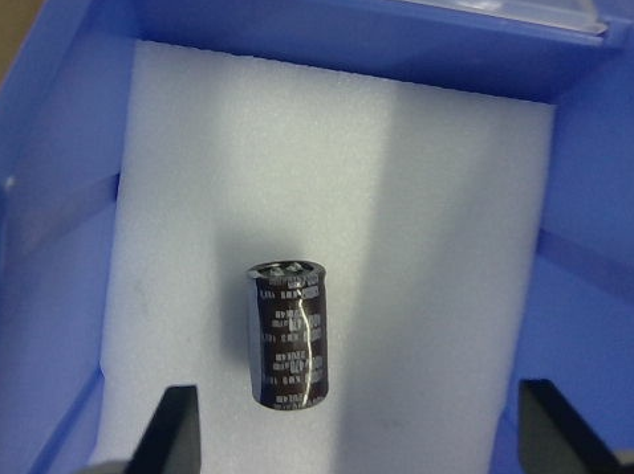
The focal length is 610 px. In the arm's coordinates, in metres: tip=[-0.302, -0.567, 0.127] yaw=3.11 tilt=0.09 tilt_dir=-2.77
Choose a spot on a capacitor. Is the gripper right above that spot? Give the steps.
Capacitor: at (287, 303)
Spot straight below the gripper: (326, 322)
Offset right in the picture: about -0.014 m
Offset up in the picture: about 0.010 m
Picture right, in the arm's axes = (cos(yaw), sin(yaw)) = (cos(3.11), sin(3.11)) = (-1.000, 0.032)
Picture up, in the arm's axes = (-sin(yaw), cos(yaw)) = (-0.032, -1.000)
Move = offset right * picture right + offset up * picture up = -0.014 * (-1.000, 0.032) + 0.010 * (-0.032, -1.000) = (0.014, -0.010) m
Goal = tip + move = (-0.302, -0.567) + (0.014, -0.010) = (-0.288, -0.577) m
Distance to move = sqrt(0.014^2 + (-0.010)^2) = 0.017 m
Lined up (within 0.02 m)? 0.017 < 0.02, so yes
